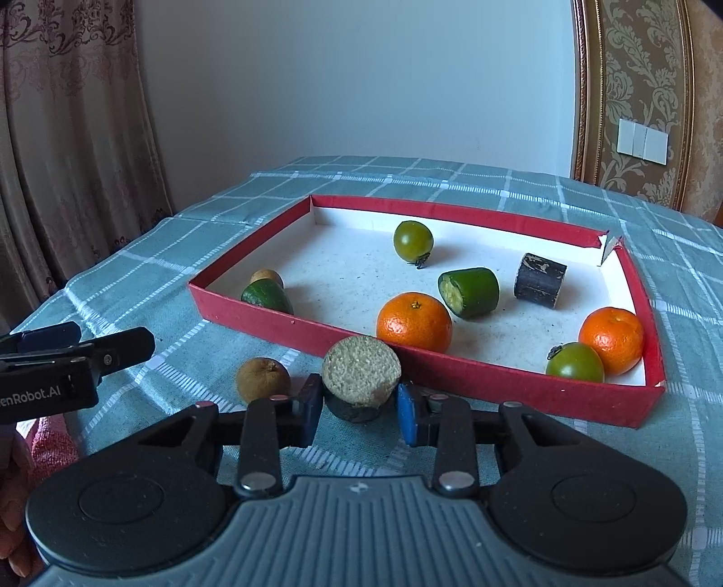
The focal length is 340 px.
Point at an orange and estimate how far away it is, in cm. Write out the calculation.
Location: (415, 322)
Endpoints: (378, 313), (452, 327)
Size in pixels = sqrt((452 - 378)**2 + (327 - 313)**2) = 75 px
Actual size ~ 4.2 cm
Depth = focal length * actual size / size in pixels = 340 * 4.2 / 75 = 19.0 cm
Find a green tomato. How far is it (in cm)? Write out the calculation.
Location: (412, 240)
Endpoints: (393, 234), (431, 250)
Size in pixels = sqrt((431 - 393)**2 + (250 - 234)**2) = 41 px
Actual size ~ 3.4 cm
Depth = focal length * actual size / size in pixels = 340 * 3.4 / 41 = 28.2 cm
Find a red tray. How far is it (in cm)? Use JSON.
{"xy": [497, 379], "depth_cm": 15.0}
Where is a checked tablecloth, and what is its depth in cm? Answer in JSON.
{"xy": [136, 280], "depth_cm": 31.8}
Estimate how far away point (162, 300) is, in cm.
27.9
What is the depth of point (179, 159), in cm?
92.5
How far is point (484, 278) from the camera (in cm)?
21.0
